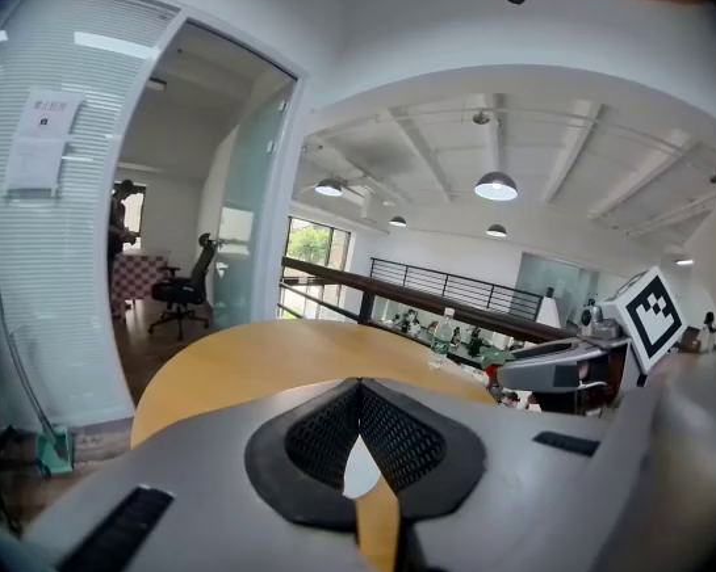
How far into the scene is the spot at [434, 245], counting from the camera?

Around 6.16 metres.

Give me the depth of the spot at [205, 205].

Around 2.57 metres.

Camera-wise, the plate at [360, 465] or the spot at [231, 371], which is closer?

The plate at [360, 465].

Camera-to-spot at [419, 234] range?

Around 6.35 metres.

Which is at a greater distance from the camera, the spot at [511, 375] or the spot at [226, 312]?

The spot at [226, 312].

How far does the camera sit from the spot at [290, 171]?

Around 1.21 metres.

